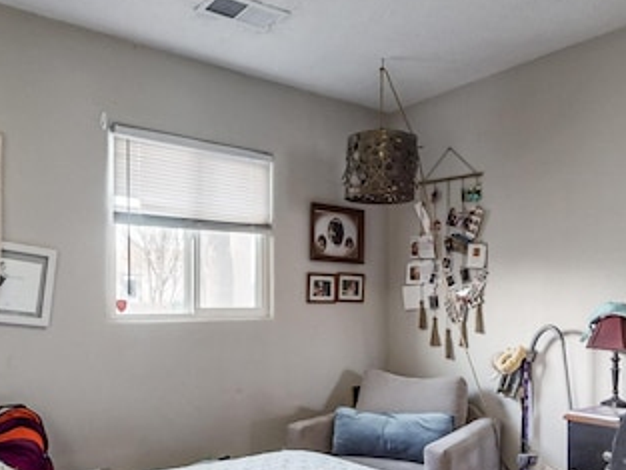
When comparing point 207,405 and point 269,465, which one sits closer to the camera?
point 269,465

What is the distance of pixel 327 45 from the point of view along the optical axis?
318 centimetres

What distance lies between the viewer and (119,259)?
2.86m

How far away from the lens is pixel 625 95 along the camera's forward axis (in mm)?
3252

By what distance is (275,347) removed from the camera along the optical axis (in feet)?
11.3

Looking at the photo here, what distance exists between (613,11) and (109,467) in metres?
3.23

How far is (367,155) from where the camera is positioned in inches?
128

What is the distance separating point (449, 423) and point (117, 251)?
2001mm

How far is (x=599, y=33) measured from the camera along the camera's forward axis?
10.8ft

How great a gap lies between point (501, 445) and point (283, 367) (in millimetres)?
1339

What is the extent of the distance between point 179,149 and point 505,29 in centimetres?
174

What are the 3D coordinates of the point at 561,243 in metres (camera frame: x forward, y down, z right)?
(3.40, 0.07, 1.31)

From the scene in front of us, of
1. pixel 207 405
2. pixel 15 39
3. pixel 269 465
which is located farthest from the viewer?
pixel 207 405

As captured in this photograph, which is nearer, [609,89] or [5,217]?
[5,217]

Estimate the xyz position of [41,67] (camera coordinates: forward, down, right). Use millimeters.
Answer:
(2626, -796, -1296)

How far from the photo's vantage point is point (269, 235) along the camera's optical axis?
3.52 m

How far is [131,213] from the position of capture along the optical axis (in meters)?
2.91

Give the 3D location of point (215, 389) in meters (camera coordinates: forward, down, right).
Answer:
(3.10, 0.87, -0.56)

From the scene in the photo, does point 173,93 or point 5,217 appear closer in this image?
point 5,217

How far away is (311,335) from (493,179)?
4.70 feet

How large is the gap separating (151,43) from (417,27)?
134 centimetres

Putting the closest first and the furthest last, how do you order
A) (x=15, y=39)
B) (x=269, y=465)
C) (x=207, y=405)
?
(x=269, y=465)
(x=15, y=39)
(x=207, y=405)

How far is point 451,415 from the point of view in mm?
3287
